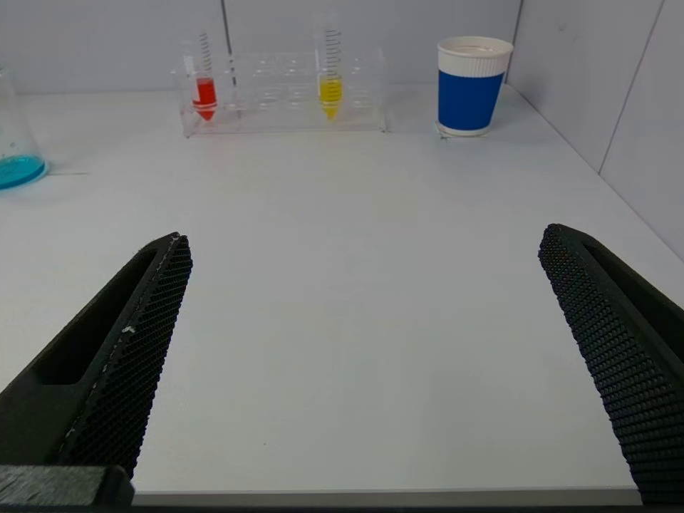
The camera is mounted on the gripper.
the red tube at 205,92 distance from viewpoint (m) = 0.525
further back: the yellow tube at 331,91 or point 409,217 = yellow tube at 331,91
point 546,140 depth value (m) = 0.506
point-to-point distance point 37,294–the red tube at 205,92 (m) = 0.304
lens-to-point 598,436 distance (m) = 0.228
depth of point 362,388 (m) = 0.252
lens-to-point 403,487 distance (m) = 0.208
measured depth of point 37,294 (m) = 0.316
